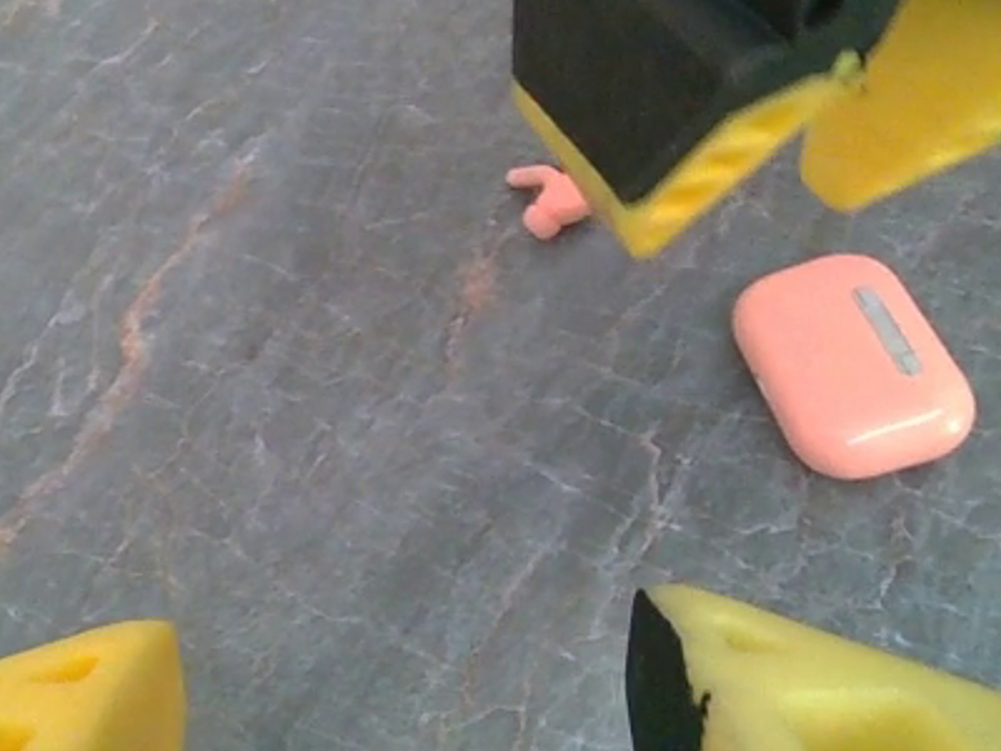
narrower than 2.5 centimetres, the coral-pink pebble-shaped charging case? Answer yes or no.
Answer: no
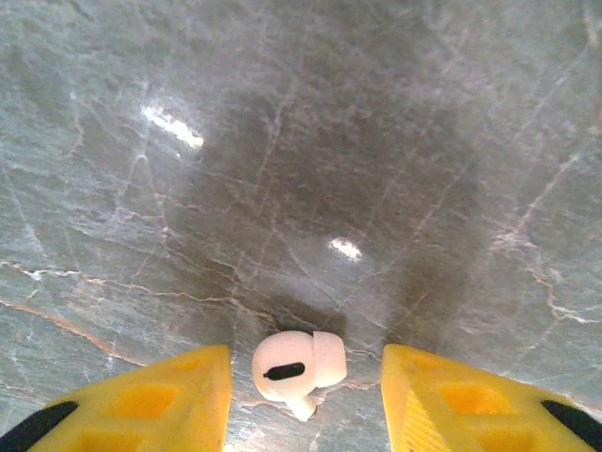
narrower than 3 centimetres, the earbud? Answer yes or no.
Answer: yes
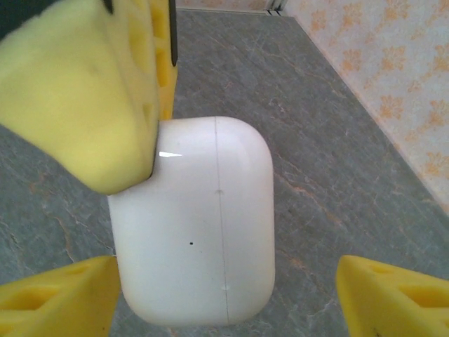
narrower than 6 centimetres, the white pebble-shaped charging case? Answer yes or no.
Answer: yes
